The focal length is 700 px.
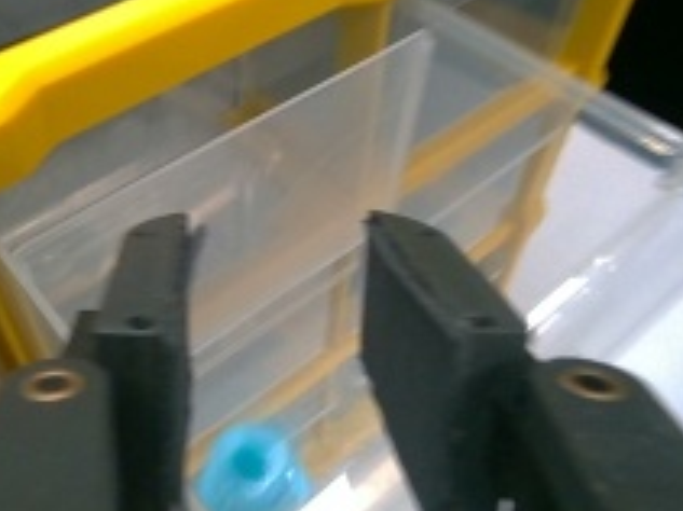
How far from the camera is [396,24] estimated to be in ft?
0.601

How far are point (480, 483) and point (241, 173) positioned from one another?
94 millimetres

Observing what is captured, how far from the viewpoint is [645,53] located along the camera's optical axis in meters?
1.111

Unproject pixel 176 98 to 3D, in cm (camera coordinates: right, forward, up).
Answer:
(-3.8, 15.9, 3.7)

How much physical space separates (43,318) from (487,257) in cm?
29.4

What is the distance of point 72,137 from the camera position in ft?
0.462

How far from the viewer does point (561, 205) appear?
0.549 meters

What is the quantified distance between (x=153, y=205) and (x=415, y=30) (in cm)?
8.4

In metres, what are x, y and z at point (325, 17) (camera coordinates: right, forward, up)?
(-0.005, 0.184, 0.062)

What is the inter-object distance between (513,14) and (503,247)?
14.8 centimetres

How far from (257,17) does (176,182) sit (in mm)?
40

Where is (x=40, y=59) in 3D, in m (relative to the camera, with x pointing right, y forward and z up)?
(-0.055, 0.119, 0.036)

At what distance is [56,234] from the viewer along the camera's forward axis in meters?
0.130

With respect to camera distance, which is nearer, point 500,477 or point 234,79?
point 500,477

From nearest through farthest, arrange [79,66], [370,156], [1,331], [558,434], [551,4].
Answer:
[558,434], [79,66], [1,331], [370,156], [551,4]

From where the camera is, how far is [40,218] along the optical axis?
0.134 metres

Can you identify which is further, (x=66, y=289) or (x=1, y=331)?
(x=1, y=331)

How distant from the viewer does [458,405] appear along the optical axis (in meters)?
0.080

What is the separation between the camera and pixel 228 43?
0.482 ft

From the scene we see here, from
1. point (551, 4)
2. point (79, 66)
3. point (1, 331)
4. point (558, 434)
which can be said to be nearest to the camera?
point (558, 434)

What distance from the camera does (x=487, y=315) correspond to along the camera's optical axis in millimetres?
81

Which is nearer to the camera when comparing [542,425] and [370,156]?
[542,425]
